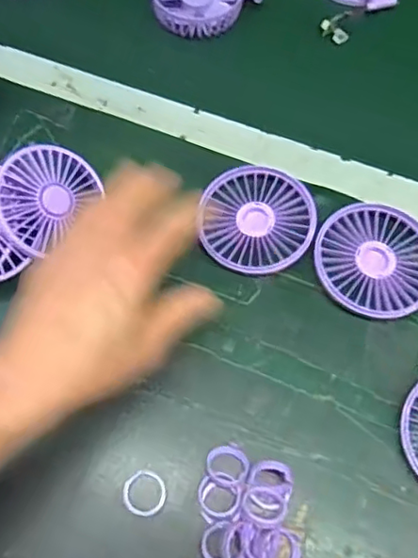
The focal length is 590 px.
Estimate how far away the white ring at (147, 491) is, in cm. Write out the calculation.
Edges: (145, 469), (145, 518)
True size ≈ 3.1 cm
Size in pixels = 518 - 469 = 49 px
Depth = focal length · true size / size in pixels = 590 · 3.1 / 49 = 37.3 cm
